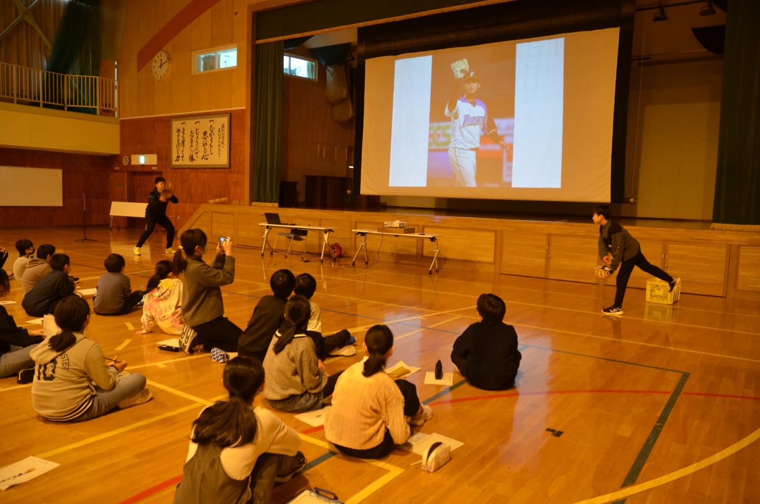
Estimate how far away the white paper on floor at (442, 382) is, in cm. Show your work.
Edge pixels: (424, 378), (453, 379)
Physical span ≈ 21.0 cm
Span in the image = √((453 - 424)² + (379 - 378)²) = 29 px
Focal length ≈ 600 px
Depth = focal length · physical span / span in the image = 600 · 21.0 / 29 = 434.5 cm
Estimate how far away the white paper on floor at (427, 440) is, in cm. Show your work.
Edge pixels: (406, 444), (464, 444)
Physical span ≈ 31.4 cm
Span in the image = 464 - 406 = 58 px
Depth = focal length · physical span / span in the image = 600 · 31.4 / 58 = 324.8 cm
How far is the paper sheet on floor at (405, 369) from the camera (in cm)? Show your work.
Edge pixels: (385, 371), (420, 369)
Physical span ≈ 26.5 cm
Span in the image = √((420 - 385)² + (371 - 369)²) = 35 px
Depth = focal length · physical span / span in the image = 600 · 26.5 / 35 = 454.3 cm
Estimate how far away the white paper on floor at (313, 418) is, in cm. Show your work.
Edge pixels: (294, 416), (329, 407)
Physical span ≈ 21.4 cm
Span in the image = √((329 - 294)² + (416 - 407)²) = 36 px
Depth = focal length · physical span / span in the image = 600 · 21.4 / 36 = 356.7 cm
